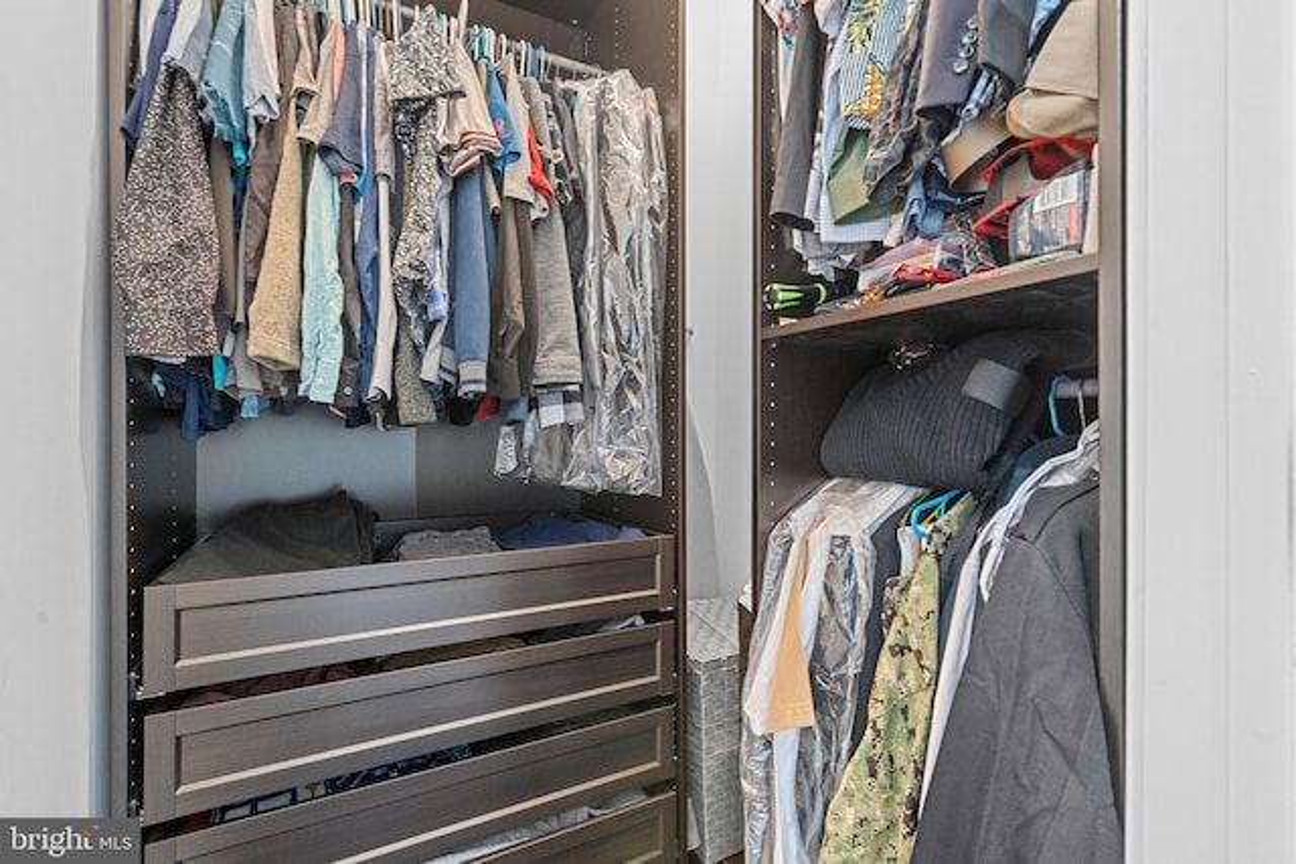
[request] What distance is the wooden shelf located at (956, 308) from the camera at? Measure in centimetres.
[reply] approximately 111.0 cm
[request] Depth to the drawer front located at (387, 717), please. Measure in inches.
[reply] approximately 51.8 in
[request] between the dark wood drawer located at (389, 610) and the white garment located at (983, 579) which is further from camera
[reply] the dark wood drawer
